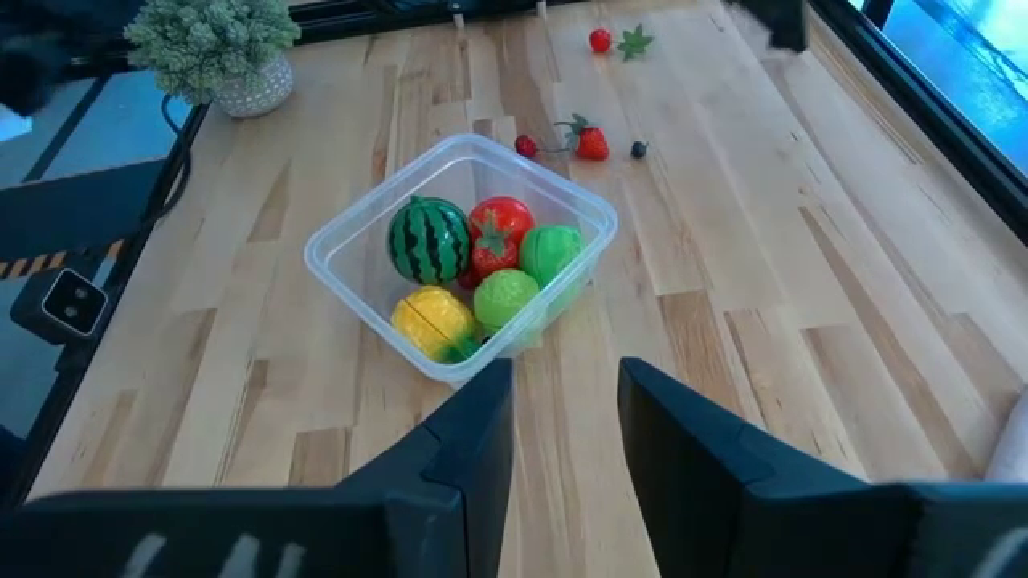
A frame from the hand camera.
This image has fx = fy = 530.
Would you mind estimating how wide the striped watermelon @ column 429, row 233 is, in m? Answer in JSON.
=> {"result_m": 0.057}
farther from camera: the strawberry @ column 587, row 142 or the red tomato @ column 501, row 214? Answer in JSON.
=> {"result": "strawberry"}
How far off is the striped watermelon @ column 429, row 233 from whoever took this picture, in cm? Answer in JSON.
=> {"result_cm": 37.2}
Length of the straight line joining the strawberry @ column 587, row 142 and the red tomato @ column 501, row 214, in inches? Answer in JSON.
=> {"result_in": 6.2}
